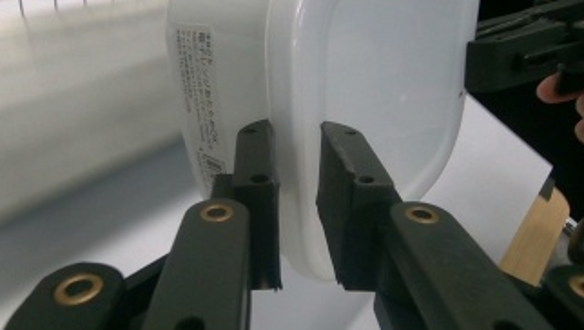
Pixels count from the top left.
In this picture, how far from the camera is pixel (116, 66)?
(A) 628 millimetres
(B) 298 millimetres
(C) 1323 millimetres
(B)
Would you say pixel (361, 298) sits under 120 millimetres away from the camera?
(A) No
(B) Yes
(A)
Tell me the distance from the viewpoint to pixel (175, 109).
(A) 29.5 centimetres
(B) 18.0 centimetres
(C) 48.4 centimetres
(A)
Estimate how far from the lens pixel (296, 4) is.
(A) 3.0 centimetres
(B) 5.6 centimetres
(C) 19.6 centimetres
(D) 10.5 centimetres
(D)
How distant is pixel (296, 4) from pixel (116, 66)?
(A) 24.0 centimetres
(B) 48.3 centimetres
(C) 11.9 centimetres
(A)
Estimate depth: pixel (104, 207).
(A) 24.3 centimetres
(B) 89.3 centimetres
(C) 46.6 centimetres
(A)
